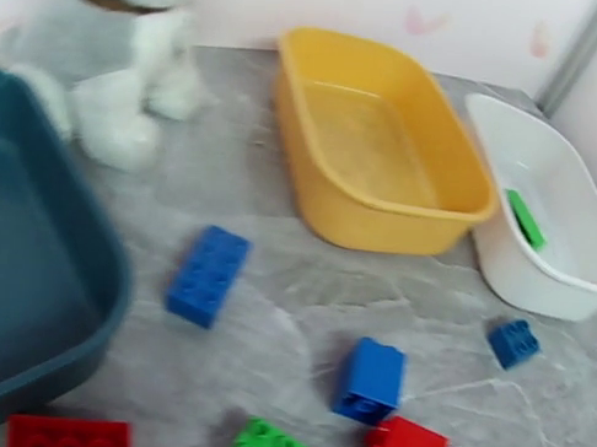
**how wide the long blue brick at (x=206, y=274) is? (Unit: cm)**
3.5 cm.

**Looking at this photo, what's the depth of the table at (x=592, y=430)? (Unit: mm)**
352 mm.

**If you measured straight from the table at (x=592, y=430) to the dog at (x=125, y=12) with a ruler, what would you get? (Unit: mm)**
479 mm.

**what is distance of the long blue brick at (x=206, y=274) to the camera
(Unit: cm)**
31.8 cm.

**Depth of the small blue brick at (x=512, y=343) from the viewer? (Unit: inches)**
14.1 in.

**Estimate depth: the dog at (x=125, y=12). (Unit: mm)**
299 mm.

